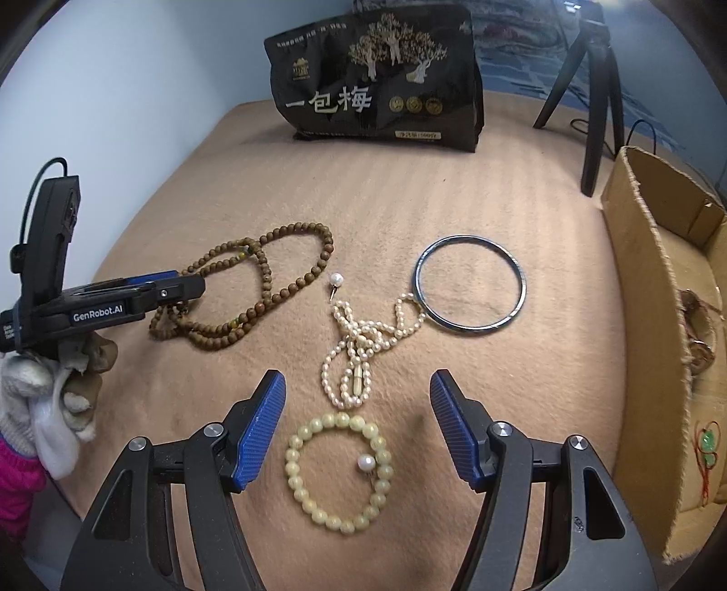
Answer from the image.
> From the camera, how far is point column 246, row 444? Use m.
Maybe 0.072 metres.
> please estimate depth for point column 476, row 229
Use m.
Around 0.176 metres.
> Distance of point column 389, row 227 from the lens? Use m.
The depth is 0.194 metres.
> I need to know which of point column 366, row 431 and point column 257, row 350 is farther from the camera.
Probably point column 257, row 350.
